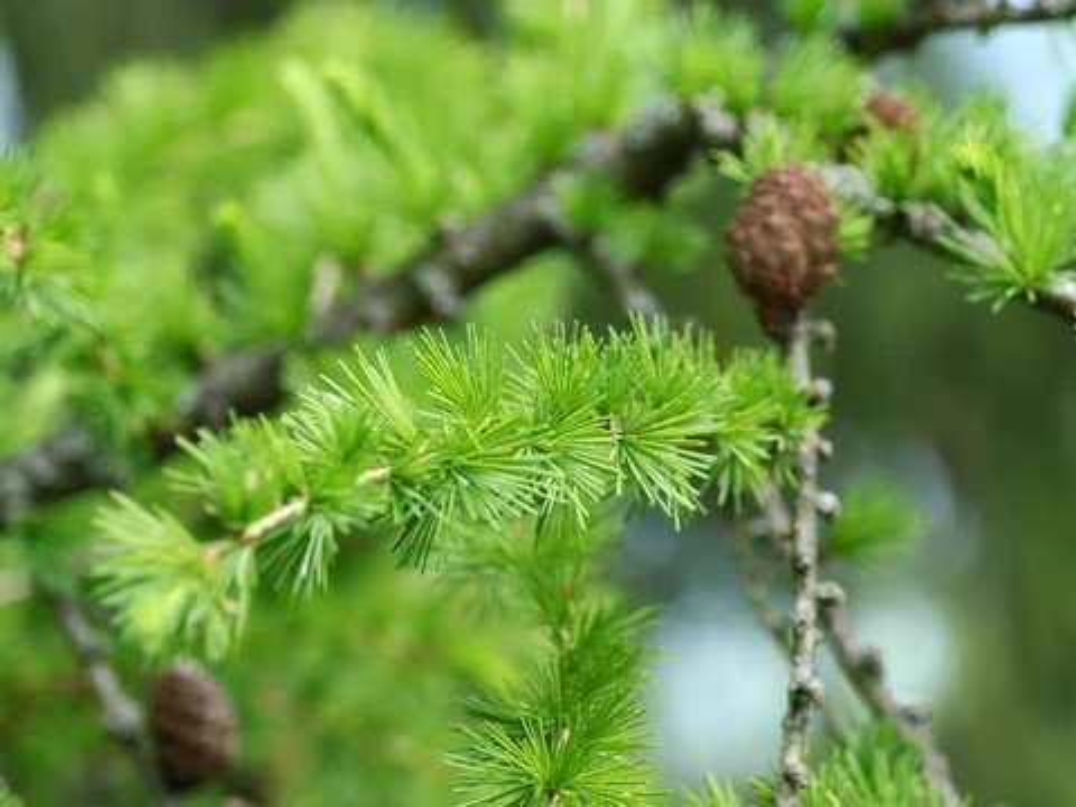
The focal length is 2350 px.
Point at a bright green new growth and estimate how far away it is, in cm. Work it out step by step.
Pixel: (444, 462)
Edge pixels: (101, 557), (781, 375)
Span in pixels = sqrt((781 - 101)^2 + (557 - 375)^2) = 704 px
True span ≈ 10.9 cm
Depth = focal length * true span / span in pixels = 2350 * 10.9 / 704 = 36.4 cm
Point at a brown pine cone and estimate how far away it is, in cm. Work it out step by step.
Pixel: (783, 243)
Edge pixels: (772, 335), (794, 164)
Span in pixels = sqrt((794 - 772)^2 + (335 - 164)^2) = 172 px
True span ≈ 3.2 cm
Depth = focal length * true span / span in pixels = 2350 * 3.2 / 172 = 43.7 cm
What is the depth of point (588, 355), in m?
0.372
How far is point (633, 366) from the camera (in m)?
0.378
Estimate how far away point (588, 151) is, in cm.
58.3
